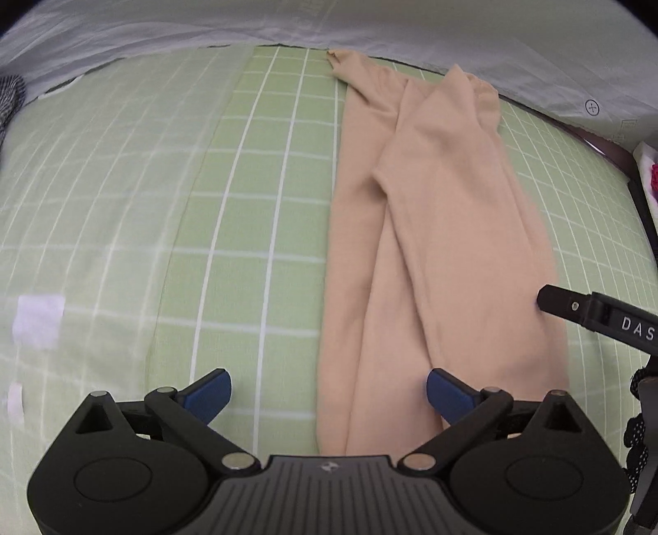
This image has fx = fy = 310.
1. Is the spot at (x=508, y=369) nearer to the point the photo was taken from than the spot at (x=252, y=160)? (yes/no)
yes
2. Guess how far the spot at (x=183, y=340) is from the lens. Tell me briefly.
The camera is 16.1cm from the spot at (x=183, y=340).
3. Report the point-to-point distance between the spot at (x=407, y=331) and the spot at (x=508, y=369). Tell me briefly.
Roughly 8.2cm in a straight line.
4. Could you check if the spot at (x=385, y=358) is closer to the camera than 6.3cm? (yes/no)
no
5. Looking at this photo, what's the depth of the spot at (x=407, y=331)? Tell me briefly.
The depth is 16.1cm.
6. I'd like the distance from the camera to the spot at (x=546, y=184). Tell me briefly.
Its depth is about 27.5cm.
